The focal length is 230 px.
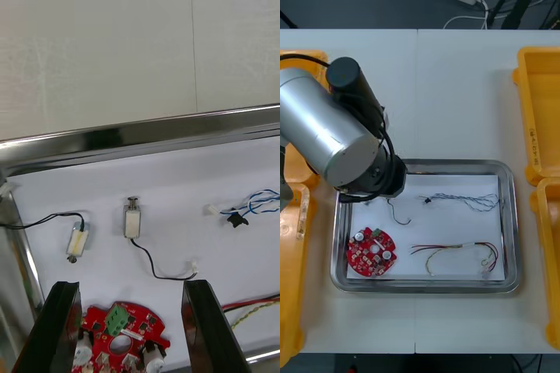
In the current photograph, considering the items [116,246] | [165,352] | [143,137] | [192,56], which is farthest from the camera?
[165,352]

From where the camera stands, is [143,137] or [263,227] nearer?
[143,137]

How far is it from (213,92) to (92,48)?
0.082m

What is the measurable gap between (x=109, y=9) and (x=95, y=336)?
0.229 metres

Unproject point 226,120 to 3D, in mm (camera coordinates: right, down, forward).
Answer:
(52, -34, 129)

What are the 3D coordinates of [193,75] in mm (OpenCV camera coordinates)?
(38, -68, 147)

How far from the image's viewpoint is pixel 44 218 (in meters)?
0.155

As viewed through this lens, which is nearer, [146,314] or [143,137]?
[143,137]

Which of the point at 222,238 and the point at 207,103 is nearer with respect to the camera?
the point at 207,103

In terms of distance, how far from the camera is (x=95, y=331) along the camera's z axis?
7.12 inches

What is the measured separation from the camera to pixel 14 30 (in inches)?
4.96

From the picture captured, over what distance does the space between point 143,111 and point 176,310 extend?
0.550 ft

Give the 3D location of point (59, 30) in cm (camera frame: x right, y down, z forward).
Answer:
(-4.3, -8.6, 12.9)

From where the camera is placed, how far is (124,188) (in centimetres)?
15.9

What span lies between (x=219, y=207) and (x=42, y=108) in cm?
14.2

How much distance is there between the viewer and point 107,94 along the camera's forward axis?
14.2 centimetres

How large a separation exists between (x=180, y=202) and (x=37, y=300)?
13.0 cm

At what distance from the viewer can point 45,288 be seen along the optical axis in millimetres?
170

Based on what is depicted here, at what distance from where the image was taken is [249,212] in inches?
7.13

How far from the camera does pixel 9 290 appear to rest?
14.8 centimetres

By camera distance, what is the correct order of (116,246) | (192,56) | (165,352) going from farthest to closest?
(165,352)
(116,246)
(192,56)

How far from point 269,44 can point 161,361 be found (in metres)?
0.249

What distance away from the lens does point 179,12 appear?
136 mm
